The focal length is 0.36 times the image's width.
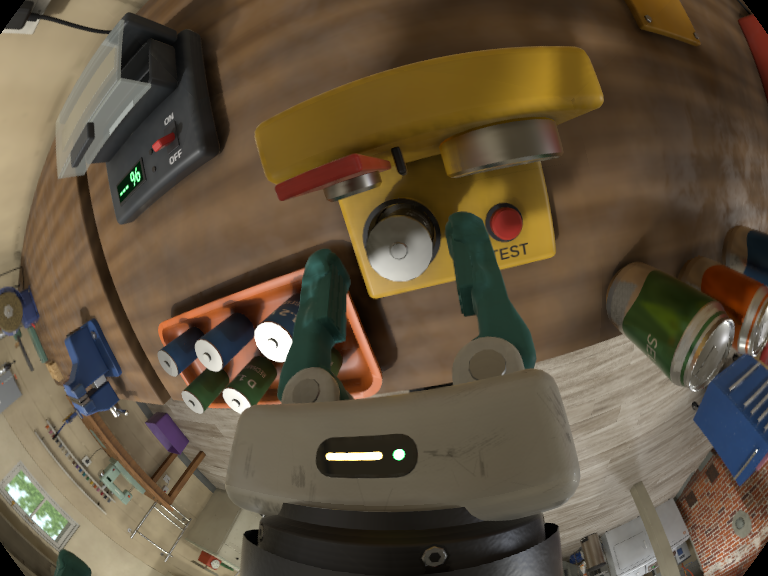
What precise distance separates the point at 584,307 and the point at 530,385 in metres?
0.228

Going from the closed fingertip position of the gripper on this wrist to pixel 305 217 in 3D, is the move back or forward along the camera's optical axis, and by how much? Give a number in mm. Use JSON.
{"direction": "forward", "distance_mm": 93}

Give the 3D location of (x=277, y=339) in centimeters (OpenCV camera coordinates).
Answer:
(-7.6, 3.7, 18.5)

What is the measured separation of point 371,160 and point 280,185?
0.024 m

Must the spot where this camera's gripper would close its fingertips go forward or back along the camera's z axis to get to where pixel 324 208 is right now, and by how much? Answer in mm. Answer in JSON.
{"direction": "forward", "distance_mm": 89}

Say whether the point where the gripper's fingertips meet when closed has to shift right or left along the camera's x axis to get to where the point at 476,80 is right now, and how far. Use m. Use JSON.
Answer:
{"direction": "right", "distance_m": 0.029}

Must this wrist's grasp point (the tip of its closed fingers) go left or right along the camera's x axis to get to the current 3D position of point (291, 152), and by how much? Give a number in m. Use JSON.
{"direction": "left", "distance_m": 0.040}

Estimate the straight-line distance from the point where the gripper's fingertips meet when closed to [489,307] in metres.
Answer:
0.057

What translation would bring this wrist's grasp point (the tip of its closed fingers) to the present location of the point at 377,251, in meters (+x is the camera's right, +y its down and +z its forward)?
(-0.008, -0.002, 0.015)

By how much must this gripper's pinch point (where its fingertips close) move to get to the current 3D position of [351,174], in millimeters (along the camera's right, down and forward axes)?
(-11, -7, -70)

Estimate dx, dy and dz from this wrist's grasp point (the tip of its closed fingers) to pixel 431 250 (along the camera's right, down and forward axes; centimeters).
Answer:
(1.9, -0.2, 1.1)

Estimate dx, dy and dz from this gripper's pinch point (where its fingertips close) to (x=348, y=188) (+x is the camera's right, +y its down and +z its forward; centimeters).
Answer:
(-1.4, -1.1, -4.9)

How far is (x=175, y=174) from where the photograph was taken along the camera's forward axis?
0.621 feet

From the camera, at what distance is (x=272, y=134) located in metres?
0.093

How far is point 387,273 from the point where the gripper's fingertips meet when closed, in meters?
0.020

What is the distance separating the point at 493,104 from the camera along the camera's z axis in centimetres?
7.9

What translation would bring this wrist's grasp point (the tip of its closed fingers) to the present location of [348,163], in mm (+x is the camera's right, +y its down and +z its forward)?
(-12, -8, -71)

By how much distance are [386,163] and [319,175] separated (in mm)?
51

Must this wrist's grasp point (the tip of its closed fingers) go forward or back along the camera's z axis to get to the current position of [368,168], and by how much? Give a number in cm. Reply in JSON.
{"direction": "back", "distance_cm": 6.4}

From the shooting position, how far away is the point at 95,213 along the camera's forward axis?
0.822ft
